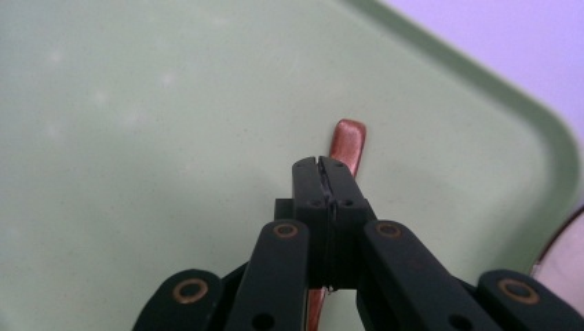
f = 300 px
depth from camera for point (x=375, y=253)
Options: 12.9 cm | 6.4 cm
6.4 cm
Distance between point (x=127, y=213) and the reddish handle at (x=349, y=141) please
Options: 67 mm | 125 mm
125 mm
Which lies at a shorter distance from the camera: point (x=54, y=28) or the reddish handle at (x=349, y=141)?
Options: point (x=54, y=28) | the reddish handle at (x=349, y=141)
the reddish handle at (x=349, y=141)
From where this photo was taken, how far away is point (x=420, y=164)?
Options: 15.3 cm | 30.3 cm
15.3 cm
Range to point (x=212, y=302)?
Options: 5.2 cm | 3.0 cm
5.2 cm
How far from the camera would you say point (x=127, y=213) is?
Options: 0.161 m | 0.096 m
0.161 m
